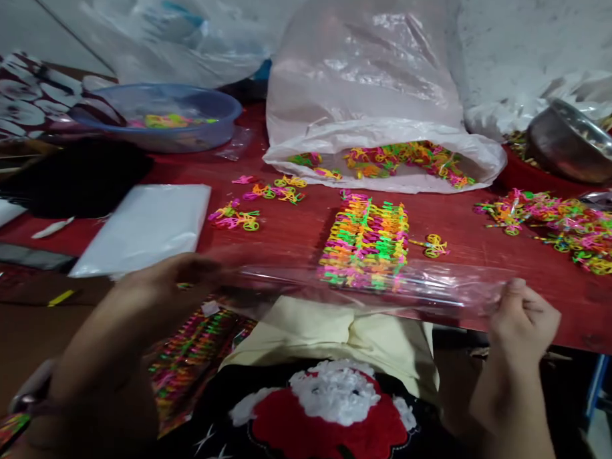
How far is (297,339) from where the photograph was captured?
0.396 meters

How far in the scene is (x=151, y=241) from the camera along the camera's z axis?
0.462 metres

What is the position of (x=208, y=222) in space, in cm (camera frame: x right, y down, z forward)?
(-19.7, -1.9, 50.7)

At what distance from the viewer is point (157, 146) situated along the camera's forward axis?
64.3 cm

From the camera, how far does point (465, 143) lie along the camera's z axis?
413mm

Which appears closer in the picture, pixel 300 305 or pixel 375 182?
pixel 300 305

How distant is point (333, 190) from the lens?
0.567 meters

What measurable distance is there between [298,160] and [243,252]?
1.266 feet

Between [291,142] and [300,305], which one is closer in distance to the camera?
[300,305]

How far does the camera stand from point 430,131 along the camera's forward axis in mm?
376

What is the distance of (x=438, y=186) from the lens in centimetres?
56.1

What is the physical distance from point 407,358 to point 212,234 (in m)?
0.498

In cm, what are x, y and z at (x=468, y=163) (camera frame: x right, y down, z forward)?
(51.2, -28.3, 56.3)

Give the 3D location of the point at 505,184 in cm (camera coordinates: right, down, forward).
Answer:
(60.4, -18.2, 51.1)

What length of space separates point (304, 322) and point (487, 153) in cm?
68.9

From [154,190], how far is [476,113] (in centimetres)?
114.7

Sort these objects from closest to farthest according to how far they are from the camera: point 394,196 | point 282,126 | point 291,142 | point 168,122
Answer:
1. point 291,142
2. point 394,196
3. point 282,126
4. point 168,122

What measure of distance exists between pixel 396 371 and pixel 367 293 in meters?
0.262

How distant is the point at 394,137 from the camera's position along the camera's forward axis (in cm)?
39.7

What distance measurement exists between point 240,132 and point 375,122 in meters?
0.512

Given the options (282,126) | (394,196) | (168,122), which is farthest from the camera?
(168,122)

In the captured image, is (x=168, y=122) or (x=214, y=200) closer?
(x=214, y=200)

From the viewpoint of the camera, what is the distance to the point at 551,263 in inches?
14.68
